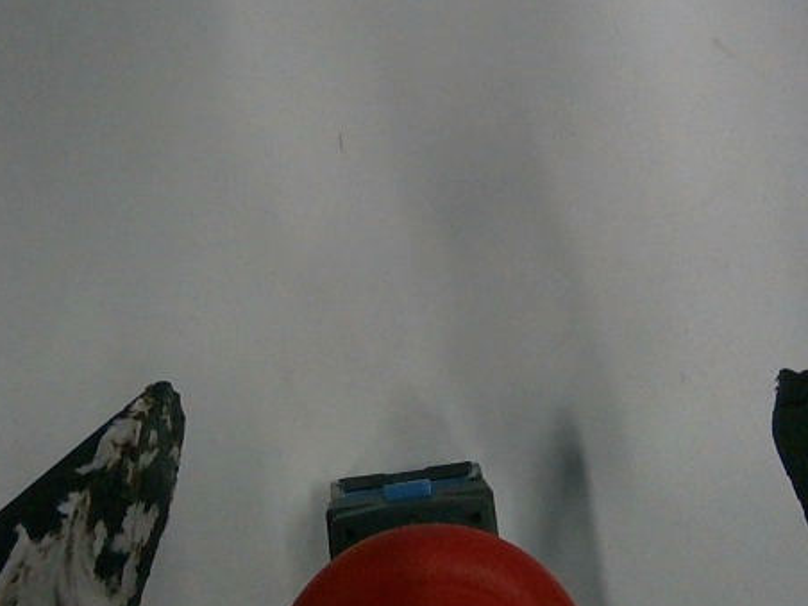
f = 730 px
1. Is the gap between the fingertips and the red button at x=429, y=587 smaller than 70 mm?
Yes
